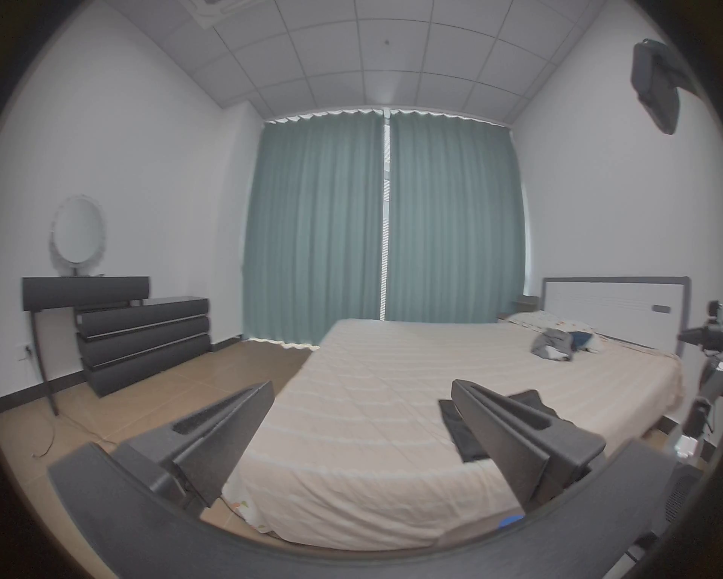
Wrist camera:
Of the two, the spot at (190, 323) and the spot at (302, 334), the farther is the spot at (302, 334).
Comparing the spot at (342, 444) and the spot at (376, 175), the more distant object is the spot at (376, 175).
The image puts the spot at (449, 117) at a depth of 1.8 m.
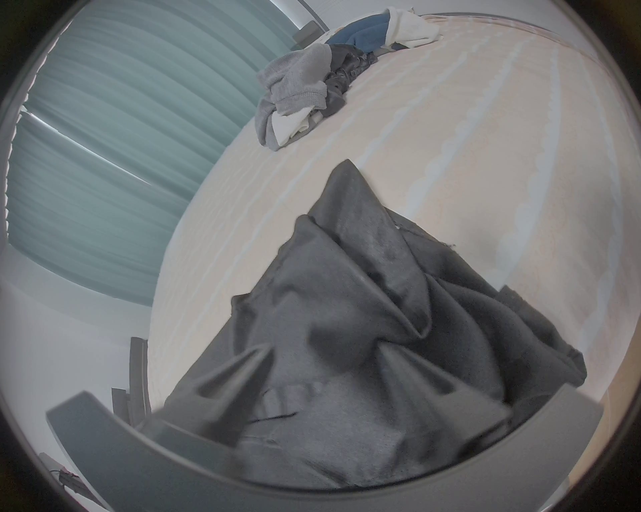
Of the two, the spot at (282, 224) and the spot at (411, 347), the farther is the spot at (282, 224).
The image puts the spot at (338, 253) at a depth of 0.1 m.
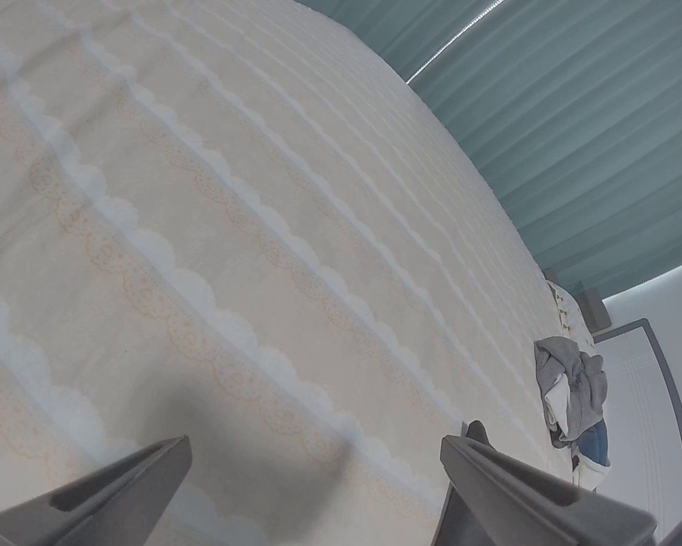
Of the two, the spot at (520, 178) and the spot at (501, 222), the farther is the spot at (520, 178).
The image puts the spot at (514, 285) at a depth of 0.6 m.
